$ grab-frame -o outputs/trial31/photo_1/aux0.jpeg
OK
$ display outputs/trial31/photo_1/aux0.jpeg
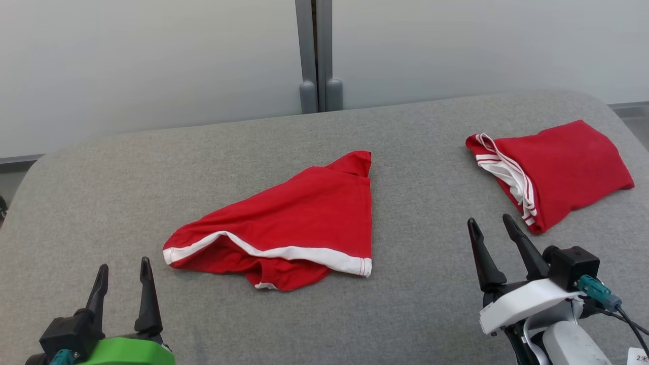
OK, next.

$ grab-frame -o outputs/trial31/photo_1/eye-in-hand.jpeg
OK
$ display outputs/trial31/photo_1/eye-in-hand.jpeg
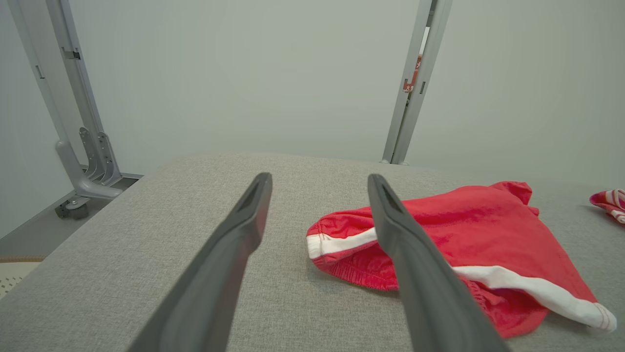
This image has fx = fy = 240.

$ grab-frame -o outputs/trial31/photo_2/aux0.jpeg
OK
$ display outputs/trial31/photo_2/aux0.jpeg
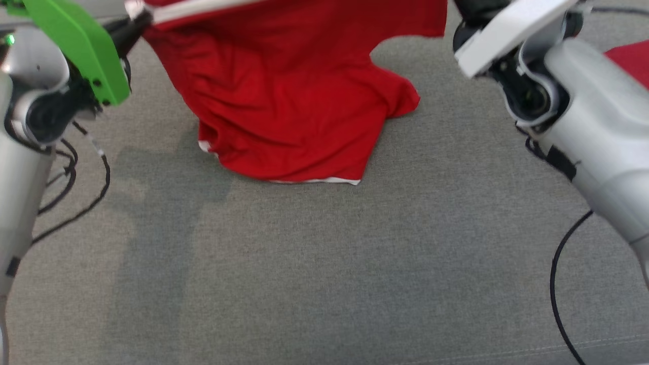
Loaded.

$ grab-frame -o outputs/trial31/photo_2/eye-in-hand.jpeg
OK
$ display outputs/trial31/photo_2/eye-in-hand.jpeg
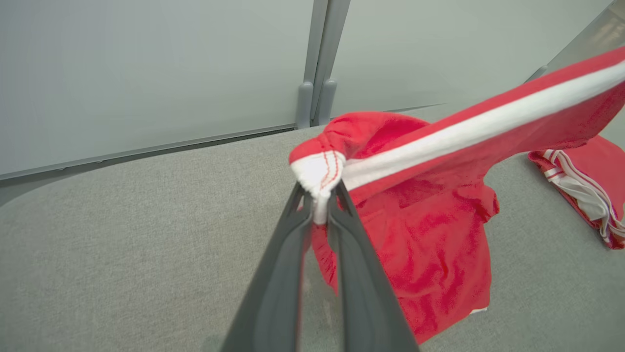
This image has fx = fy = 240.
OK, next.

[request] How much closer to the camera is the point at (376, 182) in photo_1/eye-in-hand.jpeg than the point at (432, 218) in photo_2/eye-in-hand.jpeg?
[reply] 8.4 inches
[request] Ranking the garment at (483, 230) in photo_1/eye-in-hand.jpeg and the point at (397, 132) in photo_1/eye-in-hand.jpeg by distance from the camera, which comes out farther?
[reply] the point at (397, 132) in photo_1/eye-in-hand.jpeg
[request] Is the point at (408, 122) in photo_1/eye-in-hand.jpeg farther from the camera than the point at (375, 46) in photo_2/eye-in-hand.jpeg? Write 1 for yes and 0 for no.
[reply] 1
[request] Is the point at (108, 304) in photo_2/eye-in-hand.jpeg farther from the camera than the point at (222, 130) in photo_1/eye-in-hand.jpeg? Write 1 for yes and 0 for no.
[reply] 0
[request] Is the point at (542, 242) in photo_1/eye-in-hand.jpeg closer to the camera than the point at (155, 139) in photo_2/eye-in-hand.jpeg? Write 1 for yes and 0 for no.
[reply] 1
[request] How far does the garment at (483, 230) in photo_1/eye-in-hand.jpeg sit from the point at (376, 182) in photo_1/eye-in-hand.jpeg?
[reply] 10.2 inches
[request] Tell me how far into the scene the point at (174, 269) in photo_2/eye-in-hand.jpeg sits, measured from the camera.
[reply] 9.7 inches
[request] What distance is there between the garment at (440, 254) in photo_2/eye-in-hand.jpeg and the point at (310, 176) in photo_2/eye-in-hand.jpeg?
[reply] 10.6 inches
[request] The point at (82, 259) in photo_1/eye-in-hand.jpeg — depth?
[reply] 9.6 inches
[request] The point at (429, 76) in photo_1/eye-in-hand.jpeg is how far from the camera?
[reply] 26.7 inches
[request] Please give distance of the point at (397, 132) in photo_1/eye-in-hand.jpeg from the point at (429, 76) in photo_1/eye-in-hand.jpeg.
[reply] 7.2 inches
